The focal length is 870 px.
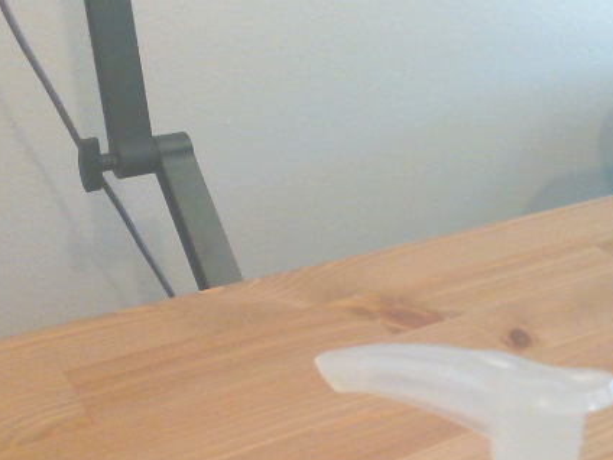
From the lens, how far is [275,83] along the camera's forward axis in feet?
2.706

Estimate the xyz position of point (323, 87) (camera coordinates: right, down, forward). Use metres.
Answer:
(0.016, -0.139, 0.854)

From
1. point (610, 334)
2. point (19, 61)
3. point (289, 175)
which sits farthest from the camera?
point (289, 175)

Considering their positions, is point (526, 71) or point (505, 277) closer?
point (505, 277)

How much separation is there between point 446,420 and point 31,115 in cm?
46.5

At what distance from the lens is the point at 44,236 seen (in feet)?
2.533

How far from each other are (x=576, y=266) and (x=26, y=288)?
0.482 m

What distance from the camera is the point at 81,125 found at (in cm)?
74.7

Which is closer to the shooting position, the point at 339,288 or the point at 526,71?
the point at 339,288

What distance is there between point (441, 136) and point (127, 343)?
1.958ft

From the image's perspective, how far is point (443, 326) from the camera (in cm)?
47.5

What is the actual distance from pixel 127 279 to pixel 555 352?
481mm

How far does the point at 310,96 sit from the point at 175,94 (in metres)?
0.140

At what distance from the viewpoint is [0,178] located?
2.394ft

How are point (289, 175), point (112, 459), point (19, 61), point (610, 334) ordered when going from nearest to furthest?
point (112, 459) → point (610, 334) → point (19, 61) → point (289, 175)

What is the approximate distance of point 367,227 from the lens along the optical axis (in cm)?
97.4

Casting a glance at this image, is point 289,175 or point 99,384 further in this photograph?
point 289,175

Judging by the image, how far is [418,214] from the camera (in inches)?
39.56

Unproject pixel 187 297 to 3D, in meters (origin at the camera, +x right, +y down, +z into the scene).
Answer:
(-0.067, 0.038, 0.490)

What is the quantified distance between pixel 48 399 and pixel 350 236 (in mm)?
592

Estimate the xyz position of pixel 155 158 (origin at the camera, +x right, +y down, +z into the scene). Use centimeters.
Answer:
(-10.2, -4.9, 59.8)

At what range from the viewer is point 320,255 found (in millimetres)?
954

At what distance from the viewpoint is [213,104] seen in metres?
0.802
